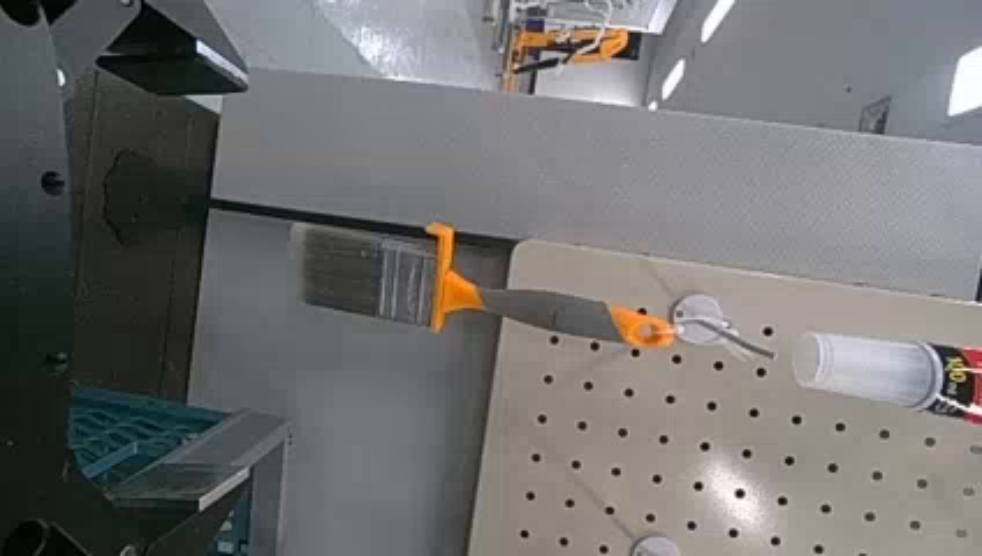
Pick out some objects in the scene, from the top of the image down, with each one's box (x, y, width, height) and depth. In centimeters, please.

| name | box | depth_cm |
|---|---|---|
| orange and gray paintbrush | [292, 222, 384, 126] | 30.2 |
| beige pegboard | [470, 241, 512, 315] | 35.9 |
| white plastic hook | [672, 294, 104, 65] | 34.4 |
| clear capped spray can | [792, 334, 190, 90] | 23.6 |
| teal plastic crate | [69, 387, 181, 169] | 26.3 |

